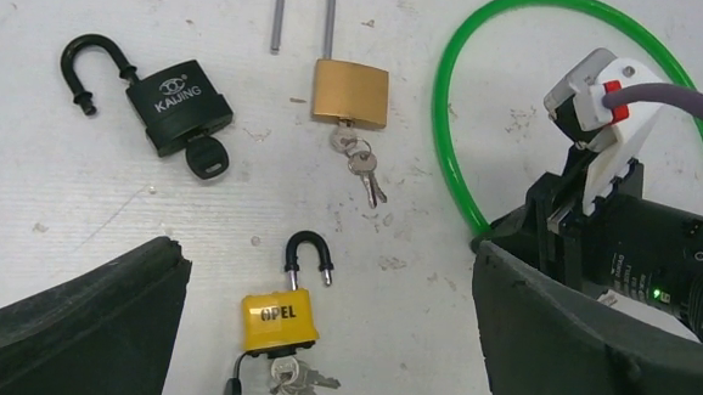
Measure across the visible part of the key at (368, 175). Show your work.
Real span ≈ 4.2 cm
Opposite edges: (356, 151), (381, 201)
Apparent span = √((381 - 356)² + (201 - 151)²) = 56 px
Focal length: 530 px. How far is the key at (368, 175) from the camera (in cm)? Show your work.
Depth = focal length · real span / apparent span = 530 · 4.2 / 56 = 39.8 cm
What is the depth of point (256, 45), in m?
0.398
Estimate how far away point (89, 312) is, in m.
0.094
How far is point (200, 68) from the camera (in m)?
0.361
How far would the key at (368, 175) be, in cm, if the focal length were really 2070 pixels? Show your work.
Depth = focal length · real span / apparent span = 2070 · 4.2 / 56 = 155.2 cm
